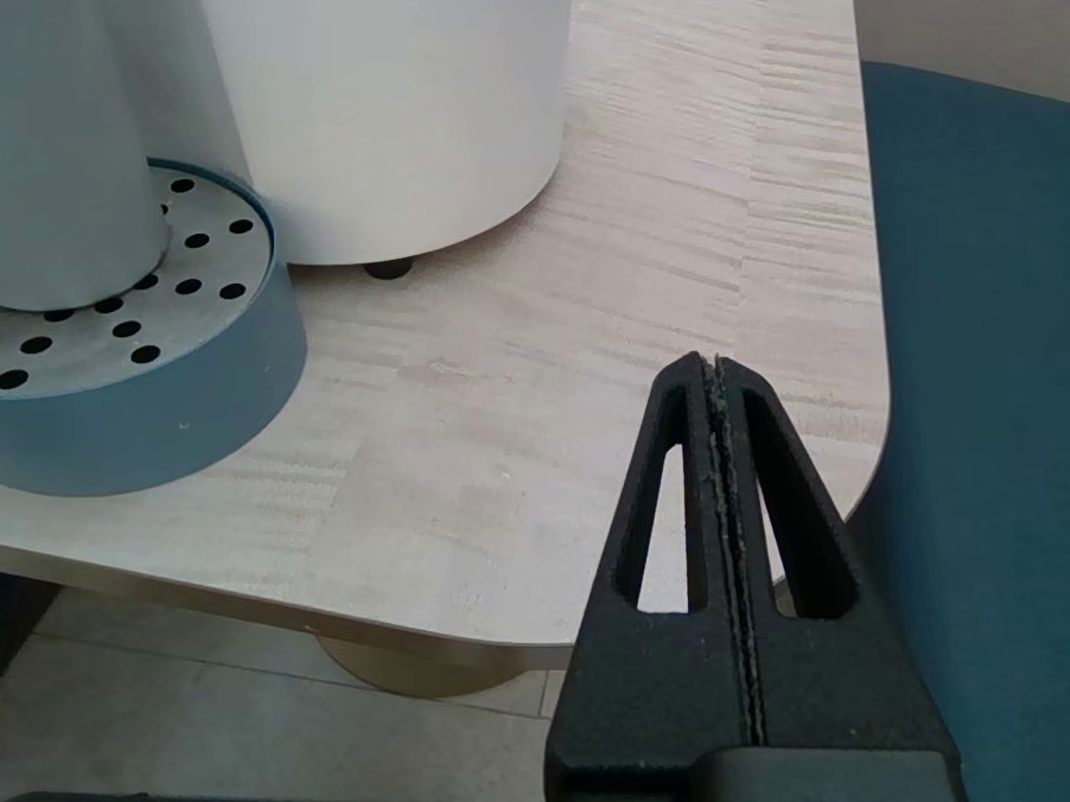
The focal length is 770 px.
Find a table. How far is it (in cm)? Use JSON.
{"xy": [540, 379], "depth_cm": 28.9}
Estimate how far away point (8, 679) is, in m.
0.897
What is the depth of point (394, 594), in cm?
22.4
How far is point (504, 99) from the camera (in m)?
0.293
